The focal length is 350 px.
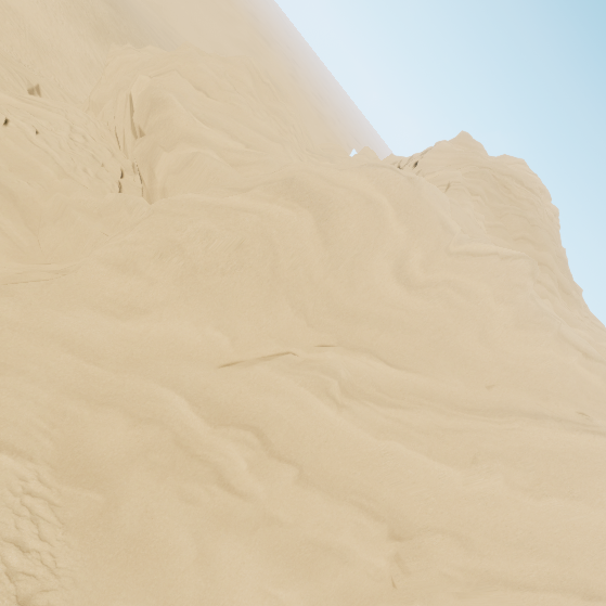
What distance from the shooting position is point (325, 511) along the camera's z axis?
22.6 feet

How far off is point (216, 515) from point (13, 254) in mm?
10905

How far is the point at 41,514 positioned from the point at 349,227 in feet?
24.6

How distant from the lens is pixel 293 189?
7361mm

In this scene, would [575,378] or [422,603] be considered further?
[575,378]

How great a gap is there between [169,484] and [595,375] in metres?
10.8

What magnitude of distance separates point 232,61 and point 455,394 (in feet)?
52.1

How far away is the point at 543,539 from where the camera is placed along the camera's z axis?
7223 mm

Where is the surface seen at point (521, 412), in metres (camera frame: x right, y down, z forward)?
(5.13, 2.57, 7.98)

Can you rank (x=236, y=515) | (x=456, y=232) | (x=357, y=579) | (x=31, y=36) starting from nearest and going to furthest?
1. (x=236, y=515)
2. (x=357, y=579)
3. (x=456, y=232)
4. (x=31, y=36)

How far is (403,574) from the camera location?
7.39 meters

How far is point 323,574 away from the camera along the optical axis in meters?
6.79

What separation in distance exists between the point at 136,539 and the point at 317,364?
4.49 meters

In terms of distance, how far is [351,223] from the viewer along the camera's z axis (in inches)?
300

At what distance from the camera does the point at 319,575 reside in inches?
266

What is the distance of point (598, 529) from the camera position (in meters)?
7.22

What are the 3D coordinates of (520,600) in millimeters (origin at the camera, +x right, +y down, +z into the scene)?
(4715, 6423, 7190)

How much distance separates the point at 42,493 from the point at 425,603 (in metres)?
7.94

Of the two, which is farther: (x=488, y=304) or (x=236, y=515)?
(x=488, y=304)

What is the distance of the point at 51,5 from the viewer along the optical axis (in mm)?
38304

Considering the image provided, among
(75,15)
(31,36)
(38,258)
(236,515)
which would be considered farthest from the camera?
(75,15)

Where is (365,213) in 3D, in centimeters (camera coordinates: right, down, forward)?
(137, -194, 761)

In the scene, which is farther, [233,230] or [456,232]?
[456,232]
